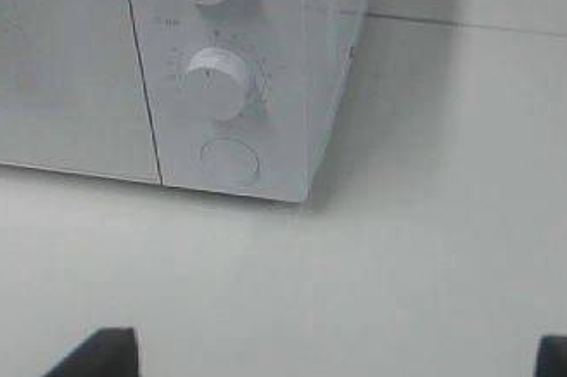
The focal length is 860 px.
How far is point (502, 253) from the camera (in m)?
0.342
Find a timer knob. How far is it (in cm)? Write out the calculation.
Location: (220, 82)
Edges: (184, 84), (254, 84)
Size in the image = 254 - 184 = 70 px
True size ≈ 2.5 cm
Distance from the camera = focal length * true size / size in the image = 860 * 2.5 / 70 = 30.7 cm
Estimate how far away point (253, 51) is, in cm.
29.4
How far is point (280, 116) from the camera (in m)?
0.314
